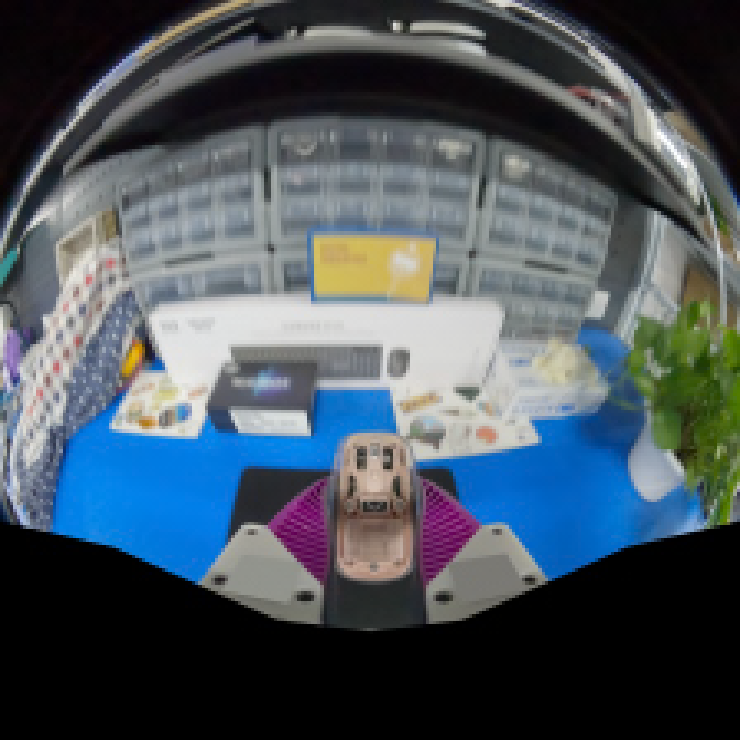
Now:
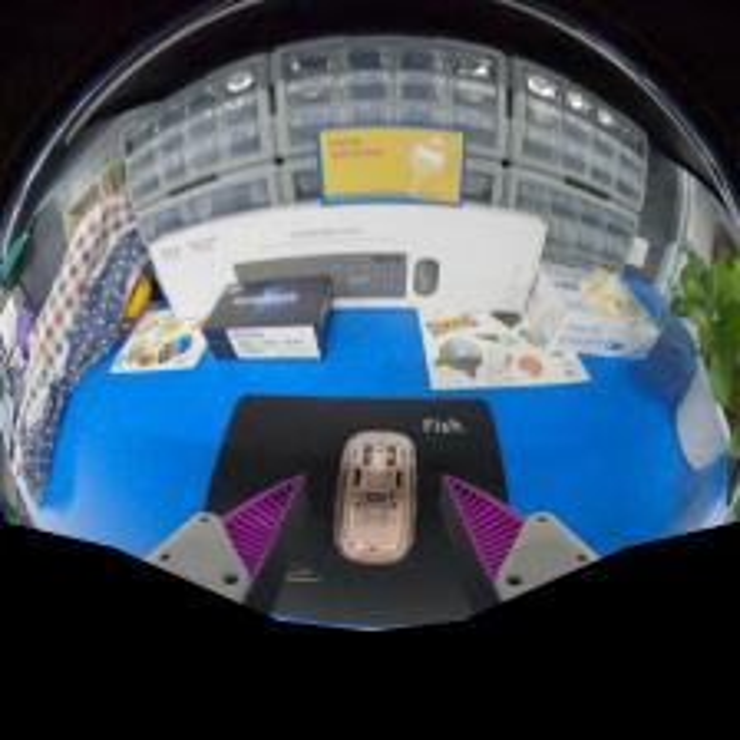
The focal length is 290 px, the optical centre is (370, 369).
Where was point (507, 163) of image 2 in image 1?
[473, 254]
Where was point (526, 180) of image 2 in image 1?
[490, 268]
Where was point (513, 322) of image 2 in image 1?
[473, 394]
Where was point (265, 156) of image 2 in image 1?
[259, 243]
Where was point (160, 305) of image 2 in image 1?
[153, 366]
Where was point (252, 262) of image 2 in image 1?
[247, 346]
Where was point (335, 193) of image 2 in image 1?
[323, 292]
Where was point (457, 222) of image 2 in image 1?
[426, 318]
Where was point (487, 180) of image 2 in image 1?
[454, 272]
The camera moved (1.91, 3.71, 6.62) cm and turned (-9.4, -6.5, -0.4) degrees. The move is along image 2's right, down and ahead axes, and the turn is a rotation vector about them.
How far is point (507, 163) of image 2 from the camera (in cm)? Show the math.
Same point in image 1: (473, 254)
Lens distortion: too large to triangulate
Depth ~ 27.1 cm
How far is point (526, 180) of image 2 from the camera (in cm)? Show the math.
Same point in image 1: (490, 268)
Lens distortion: too large to triangulate
Depth ~ 28.1 cm
